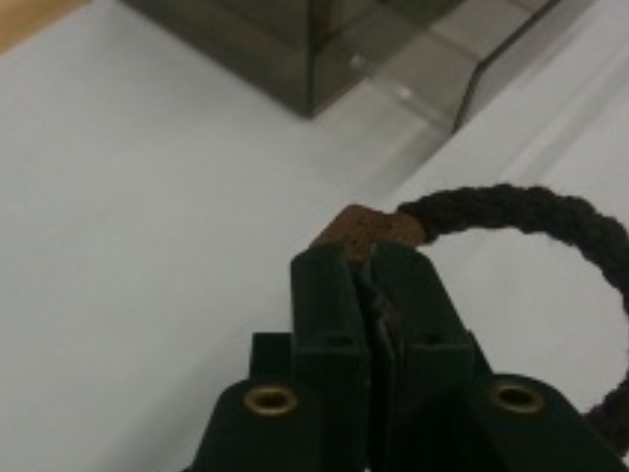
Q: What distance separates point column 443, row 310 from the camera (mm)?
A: The z-distance from the camera to point column 443, row 310 is 86 millimeters.
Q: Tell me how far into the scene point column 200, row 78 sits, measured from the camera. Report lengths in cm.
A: The camera sees point column 200, row 78 at a depth of 29.9 centimeters.
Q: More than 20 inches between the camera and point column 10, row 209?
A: no
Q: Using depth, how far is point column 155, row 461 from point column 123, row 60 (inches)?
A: Measured point to point, point column 155, row 461 and point column 123, row 60 are 7.5 inches apart.
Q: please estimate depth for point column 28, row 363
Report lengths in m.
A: Point column 28, row 363 is at a depth of 0.216 meters.
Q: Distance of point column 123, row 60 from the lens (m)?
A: Looking through the camera, point column 123, row 60 is about 0.305 meters away.
